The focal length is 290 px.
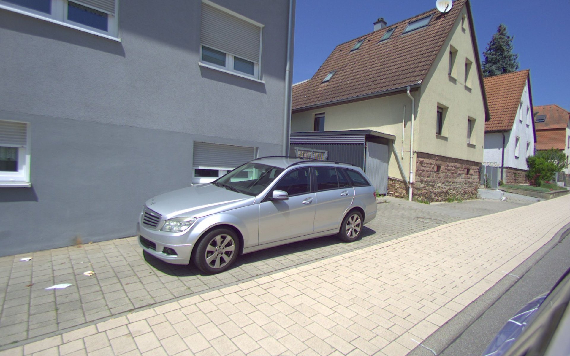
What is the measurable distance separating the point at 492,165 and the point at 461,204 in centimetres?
852

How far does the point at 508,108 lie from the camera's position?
2174 cm

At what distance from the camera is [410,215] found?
8.28 metres

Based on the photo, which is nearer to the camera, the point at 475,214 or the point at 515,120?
the point at 475,214

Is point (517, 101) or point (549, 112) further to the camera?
point (549, 112)

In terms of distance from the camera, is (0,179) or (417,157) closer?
(0,179)

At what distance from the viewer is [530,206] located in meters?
12.9

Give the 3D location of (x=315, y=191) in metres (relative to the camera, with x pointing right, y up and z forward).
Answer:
(0.57, -0.26, 4.84)

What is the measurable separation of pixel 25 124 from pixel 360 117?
40.7 ft

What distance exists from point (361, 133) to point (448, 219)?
4694mm

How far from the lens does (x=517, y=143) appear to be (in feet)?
71.0

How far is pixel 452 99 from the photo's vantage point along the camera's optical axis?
13.7 m

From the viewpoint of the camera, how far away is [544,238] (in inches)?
276

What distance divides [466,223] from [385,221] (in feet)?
7.43

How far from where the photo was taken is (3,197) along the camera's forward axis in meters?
4.06

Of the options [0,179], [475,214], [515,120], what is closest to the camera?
[0,179]

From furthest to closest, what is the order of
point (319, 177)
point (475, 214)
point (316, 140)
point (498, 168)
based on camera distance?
point (498, 168)
point (316, 140)
point (475, 214)
point (319, 177)

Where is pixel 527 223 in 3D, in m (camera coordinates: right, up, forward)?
(6.98, -1.35, 8.36)

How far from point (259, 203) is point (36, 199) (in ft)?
10.7

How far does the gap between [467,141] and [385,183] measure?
5.95 metres

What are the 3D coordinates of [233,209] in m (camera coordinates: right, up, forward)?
(-0.64, -0.45, 3.92)

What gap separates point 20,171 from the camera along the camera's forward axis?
4338 mm

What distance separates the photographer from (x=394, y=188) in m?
12.6
